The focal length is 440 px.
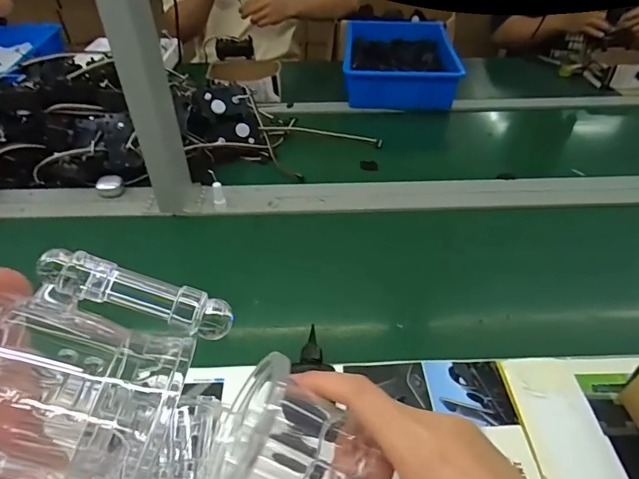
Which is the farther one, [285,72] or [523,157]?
[523,157]

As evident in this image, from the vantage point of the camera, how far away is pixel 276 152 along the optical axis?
89.7 centimetres

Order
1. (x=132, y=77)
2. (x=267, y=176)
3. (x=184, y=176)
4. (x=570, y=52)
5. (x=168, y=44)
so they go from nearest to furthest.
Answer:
(x=132, y=77) → (x=184, y=176) → (x=267, y=176) → (x=168, y=44) → (x=570, y=52)

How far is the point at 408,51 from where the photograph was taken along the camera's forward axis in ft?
4.138

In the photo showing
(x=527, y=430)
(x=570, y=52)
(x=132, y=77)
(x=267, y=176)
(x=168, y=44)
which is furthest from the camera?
(x=570, y=52)

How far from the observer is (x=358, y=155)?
915 mm

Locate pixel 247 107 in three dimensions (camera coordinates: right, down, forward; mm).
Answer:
(-153, -278, 922)

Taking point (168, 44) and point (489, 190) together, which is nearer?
point (489, 190)

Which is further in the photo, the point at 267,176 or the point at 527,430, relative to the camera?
the point at 267,176

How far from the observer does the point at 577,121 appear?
1.323 metres

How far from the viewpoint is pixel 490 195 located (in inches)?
31.37

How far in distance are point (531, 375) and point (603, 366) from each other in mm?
84

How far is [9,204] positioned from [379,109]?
2.627ft

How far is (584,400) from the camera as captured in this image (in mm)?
485

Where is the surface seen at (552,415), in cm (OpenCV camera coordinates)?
(25.3, 19.2, 47.5)

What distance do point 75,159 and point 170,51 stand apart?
1.898 feet

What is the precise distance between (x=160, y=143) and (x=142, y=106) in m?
0.068

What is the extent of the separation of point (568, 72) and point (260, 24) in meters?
0.865

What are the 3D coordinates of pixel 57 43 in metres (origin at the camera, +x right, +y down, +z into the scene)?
(-0.710, -0.532, 1.184)

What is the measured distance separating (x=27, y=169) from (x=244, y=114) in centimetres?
41.1

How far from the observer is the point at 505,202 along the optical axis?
0.799 meters

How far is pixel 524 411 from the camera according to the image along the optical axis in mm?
479

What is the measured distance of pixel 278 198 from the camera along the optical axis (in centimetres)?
77.6
